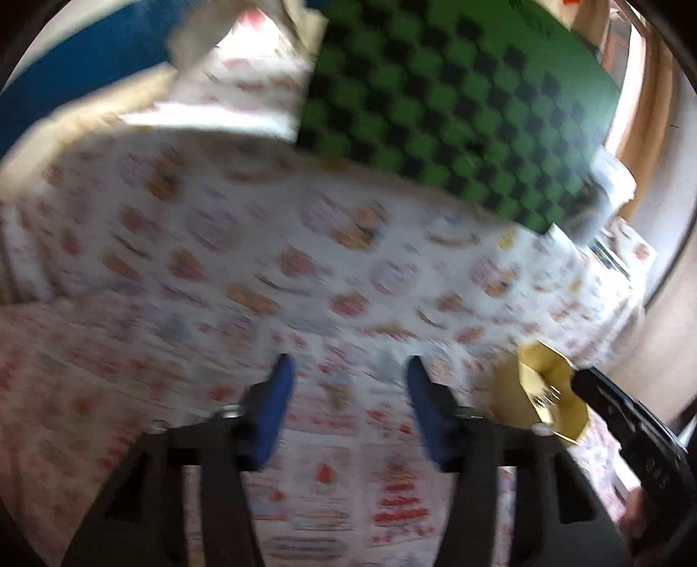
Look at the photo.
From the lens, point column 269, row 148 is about 12.7 centimetres away.
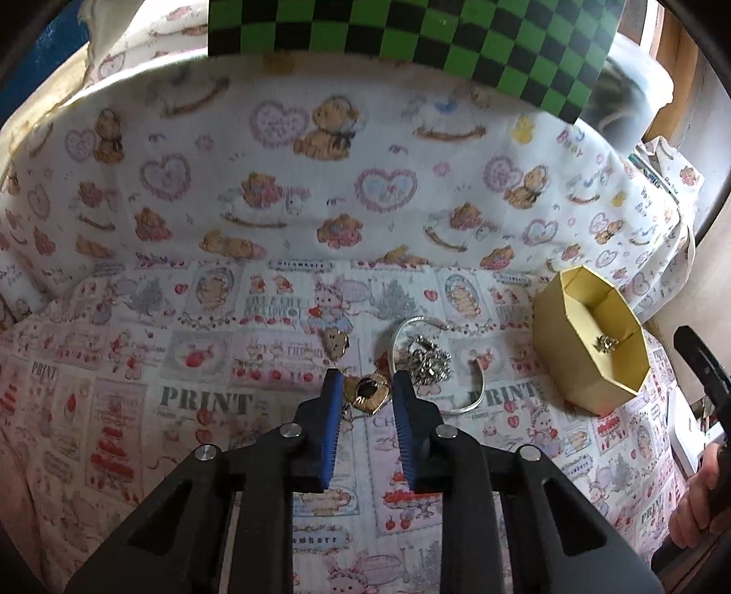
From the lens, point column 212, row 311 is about 15.6 centimetres away.
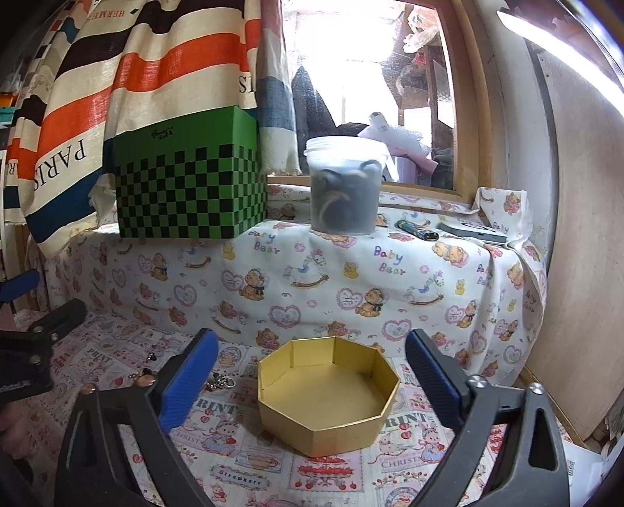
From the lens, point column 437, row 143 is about 40.5 centimetres away.
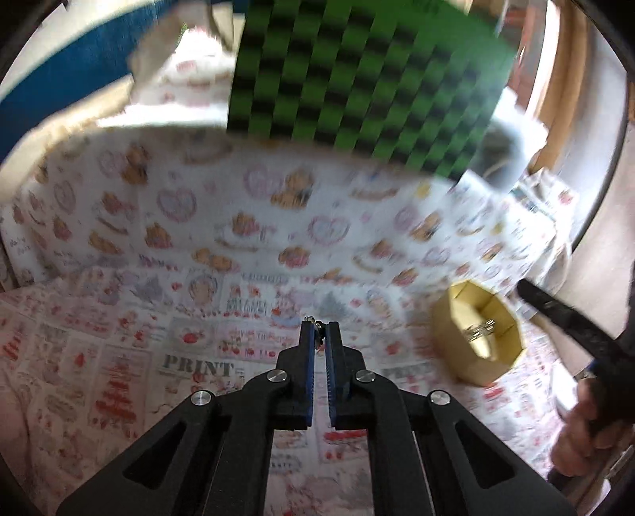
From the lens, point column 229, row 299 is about 20.5 centimetres away.
